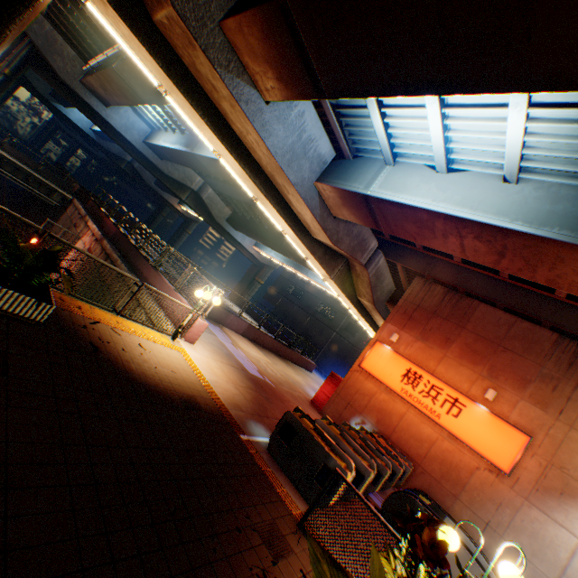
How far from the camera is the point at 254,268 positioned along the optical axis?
4256 centimetres

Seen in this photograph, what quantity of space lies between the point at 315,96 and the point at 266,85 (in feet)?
5.79

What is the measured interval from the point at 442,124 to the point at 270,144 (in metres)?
4.93

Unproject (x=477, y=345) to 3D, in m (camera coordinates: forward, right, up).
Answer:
(12.68, 8.26, -2.48)

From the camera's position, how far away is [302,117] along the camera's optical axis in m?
9.64

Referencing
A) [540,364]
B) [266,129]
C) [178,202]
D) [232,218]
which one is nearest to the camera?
[266,129]

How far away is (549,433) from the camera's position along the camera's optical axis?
10.4 metres

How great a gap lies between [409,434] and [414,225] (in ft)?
29.4

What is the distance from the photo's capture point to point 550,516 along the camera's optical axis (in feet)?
31.1

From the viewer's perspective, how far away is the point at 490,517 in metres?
10.1

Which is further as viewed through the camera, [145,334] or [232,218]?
[232,218]

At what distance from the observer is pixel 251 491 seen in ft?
17.0

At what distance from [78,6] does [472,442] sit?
28114mm

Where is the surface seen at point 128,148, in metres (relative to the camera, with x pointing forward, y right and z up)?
(26.36, -14.62, 12.81)

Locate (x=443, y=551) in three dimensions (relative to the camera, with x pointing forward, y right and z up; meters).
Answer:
(1.01, 0.54, -0.92)

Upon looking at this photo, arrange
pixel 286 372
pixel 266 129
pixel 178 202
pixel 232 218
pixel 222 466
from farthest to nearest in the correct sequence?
pixel 178 202, pixel 232 218, pixel 286 372, pixel 266 129, pixel 222 466

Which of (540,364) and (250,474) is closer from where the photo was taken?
(250,474)

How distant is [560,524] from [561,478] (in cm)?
135

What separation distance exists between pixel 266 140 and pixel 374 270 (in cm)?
1018

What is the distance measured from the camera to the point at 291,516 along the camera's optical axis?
5320 millimetres

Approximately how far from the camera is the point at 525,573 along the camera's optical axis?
922 centimetres

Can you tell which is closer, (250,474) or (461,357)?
(250,474)

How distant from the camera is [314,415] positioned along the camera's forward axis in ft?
44.0
